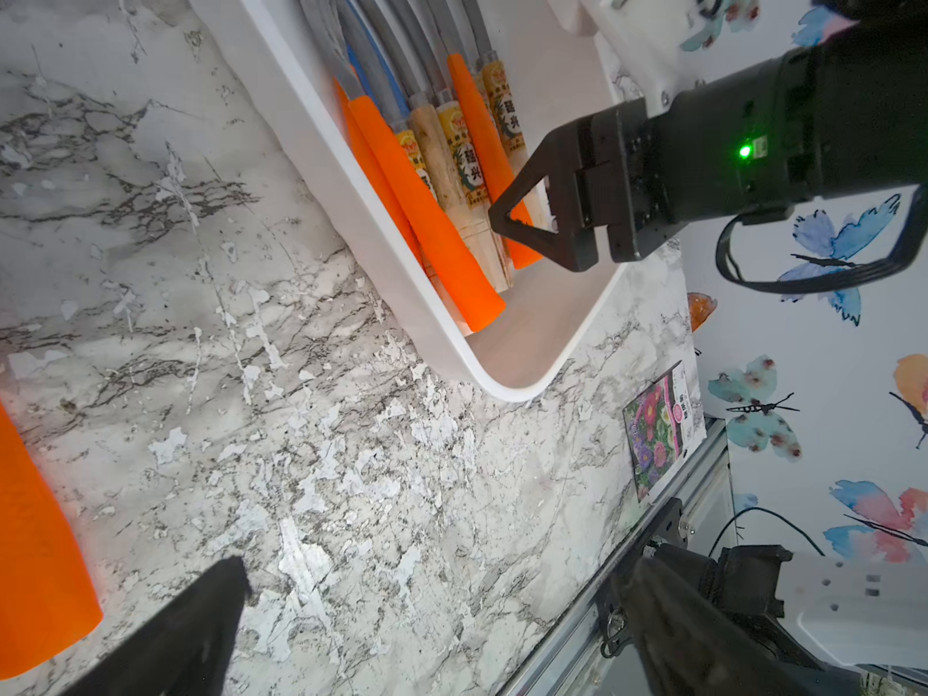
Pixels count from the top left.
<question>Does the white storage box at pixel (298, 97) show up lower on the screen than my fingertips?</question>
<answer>no</answer>
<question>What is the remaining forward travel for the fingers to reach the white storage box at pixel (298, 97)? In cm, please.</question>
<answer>12.1 centimeters</answer>
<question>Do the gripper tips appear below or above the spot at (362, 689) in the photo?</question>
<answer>above</answer>
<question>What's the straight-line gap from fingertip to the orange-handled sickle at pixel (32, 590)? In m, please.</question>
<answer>0.163 meters</answer>
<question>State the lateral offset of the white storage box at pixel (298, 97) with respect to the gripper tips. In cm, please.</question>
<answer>5.2 centimeters to the left</answer>
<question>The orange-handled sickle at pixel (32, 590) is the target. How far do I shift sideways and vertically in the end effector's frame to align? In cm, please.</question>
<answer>15.1 centimeters to the left, then 5.3 centimeters down</answer>
